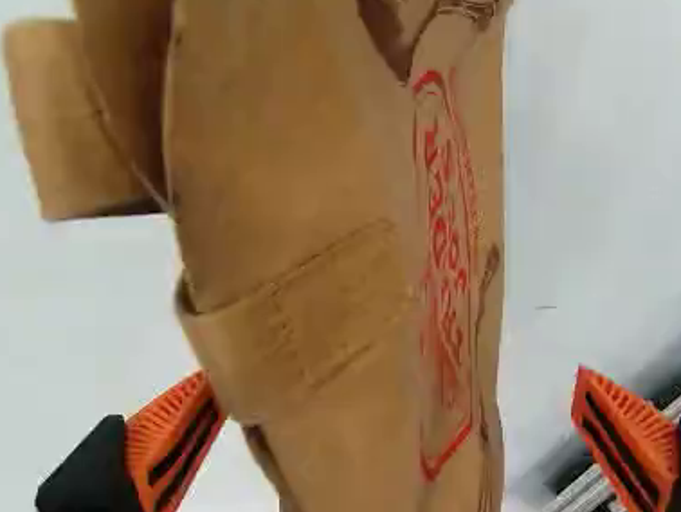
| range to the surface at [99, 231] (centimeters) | 40.6 |
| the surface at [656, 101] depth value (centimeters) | 34.2 |
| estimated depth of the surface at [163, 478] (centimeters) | 13.4 |
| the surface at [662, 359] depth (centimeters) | 42.0 |
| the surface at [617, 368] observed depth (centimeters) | 42.9 |
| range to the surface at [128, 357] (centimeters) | 44.4 |
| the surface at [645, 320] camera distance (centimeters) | 40.8 |
